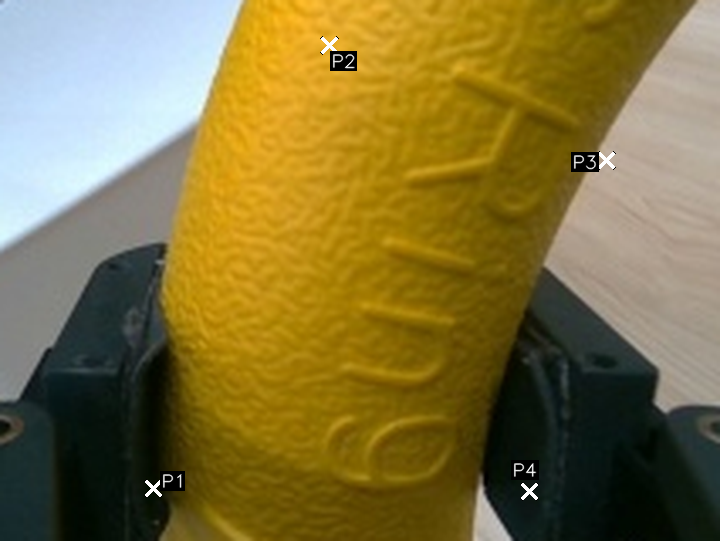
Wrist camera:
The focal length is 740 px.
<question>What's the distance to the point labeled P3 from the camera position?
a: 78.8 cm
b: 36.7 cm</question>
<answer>b</answer>
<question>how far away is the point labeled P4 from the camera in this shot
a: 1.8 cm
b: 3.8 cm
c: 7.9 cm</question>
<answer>c</answer>
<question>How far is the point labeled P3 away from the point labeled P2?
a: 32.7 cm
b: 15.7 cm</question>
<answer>a</answer>
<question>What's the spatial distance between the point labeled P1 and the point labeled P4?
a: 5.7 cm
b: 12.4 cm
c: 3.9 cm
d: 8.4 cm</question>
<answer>c</answer>
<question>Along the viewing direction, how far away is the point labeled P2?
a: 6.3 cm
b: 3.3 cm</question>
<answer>a</answer>
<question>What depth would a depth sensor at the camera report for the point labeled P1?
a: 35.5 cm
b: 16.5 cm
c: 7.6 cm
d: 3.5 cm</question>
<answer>c</answer>
